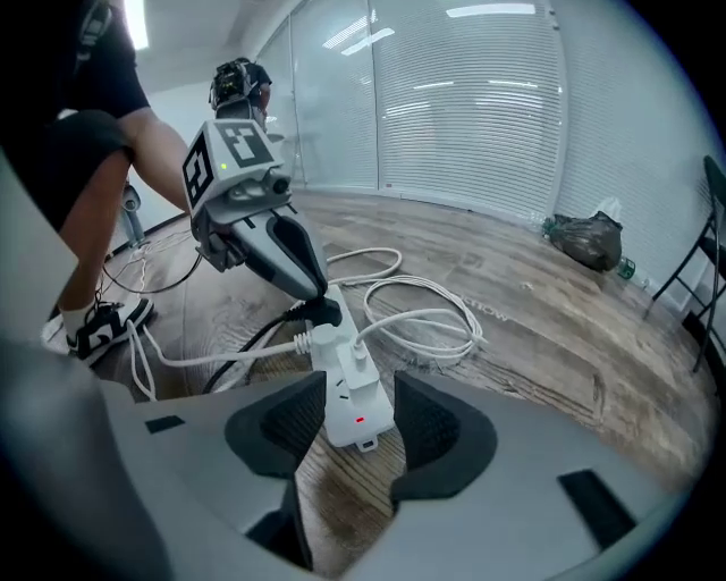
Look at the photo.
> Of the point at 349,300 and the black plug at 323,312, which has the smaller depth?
black plug at 323,312
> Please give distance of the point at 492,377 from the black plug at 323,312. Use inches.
8.5
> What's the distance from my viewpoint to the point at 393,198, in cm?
110.0
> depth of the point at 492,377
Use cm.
16.4
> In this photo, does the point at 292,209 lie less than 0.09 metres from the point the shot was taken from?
No.
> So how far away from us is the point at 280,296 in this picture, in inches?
11.9
